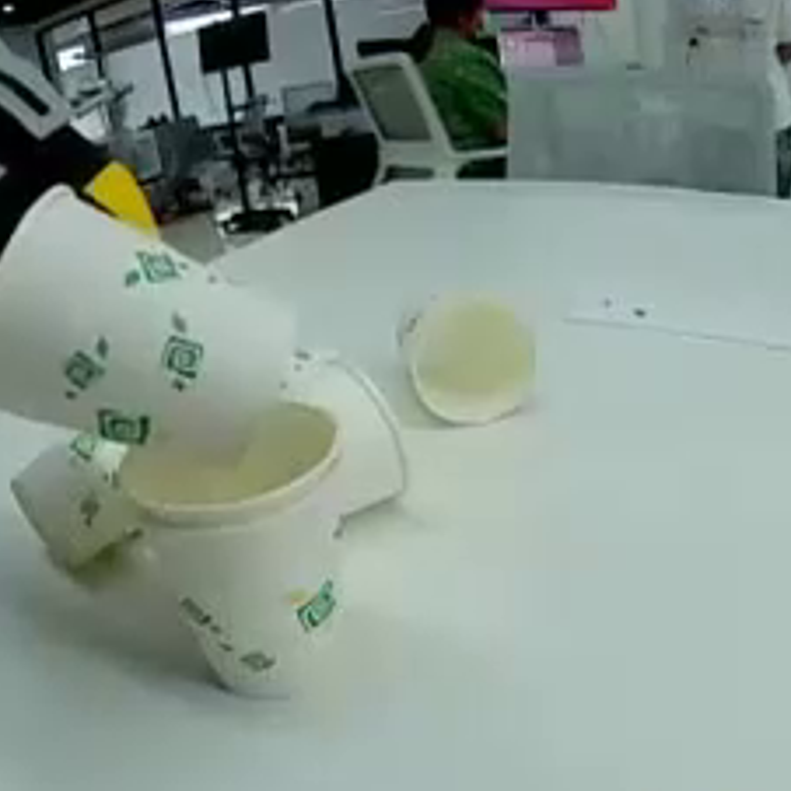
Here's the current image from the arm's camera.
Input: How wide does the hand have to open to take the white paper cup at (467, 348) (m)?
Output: 0.075m
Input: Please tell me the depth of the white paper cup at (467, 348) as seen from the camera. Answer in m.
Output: 0.405m
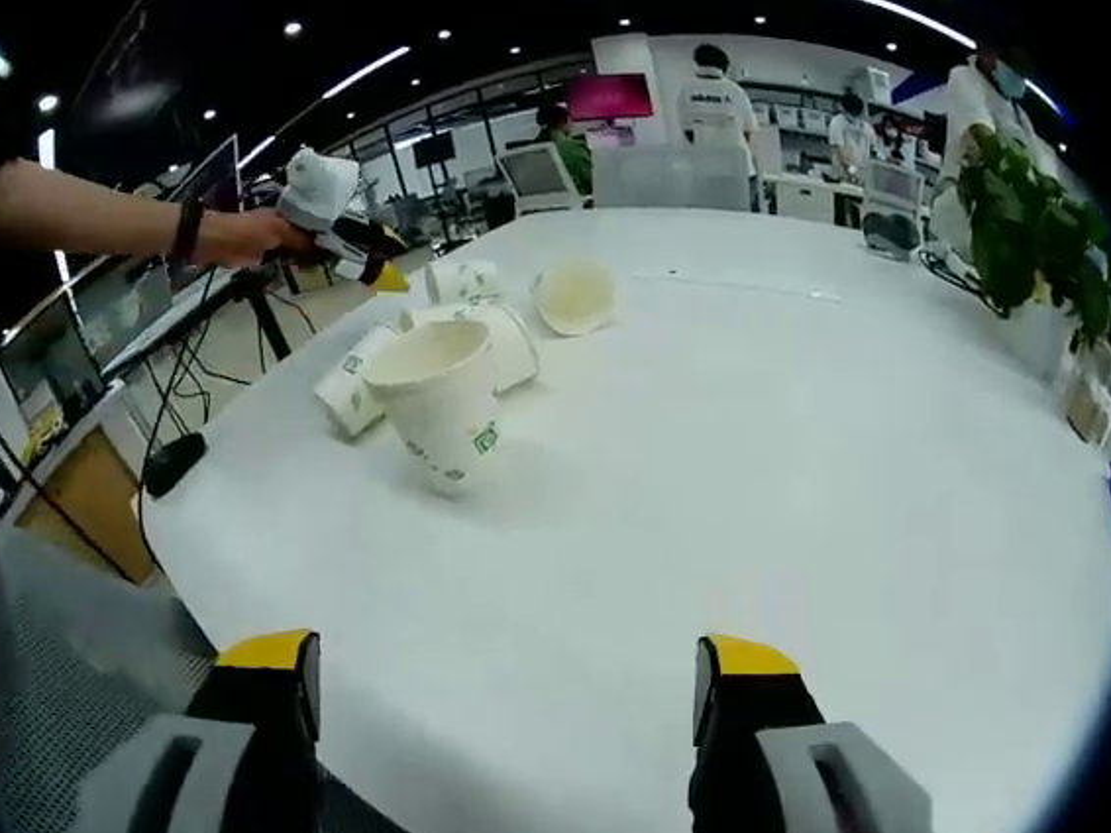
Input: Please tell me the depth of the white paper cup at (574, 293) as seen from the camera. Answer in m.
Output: 0.378m
